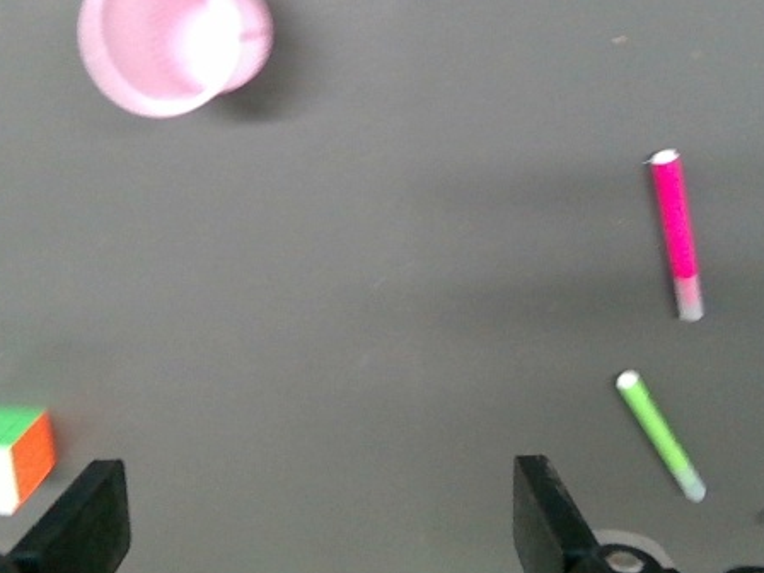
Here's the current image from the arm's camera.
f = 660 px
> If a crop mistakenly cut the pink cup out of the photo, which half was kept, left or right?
right
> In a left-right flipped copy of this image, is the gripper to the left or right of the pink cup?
left
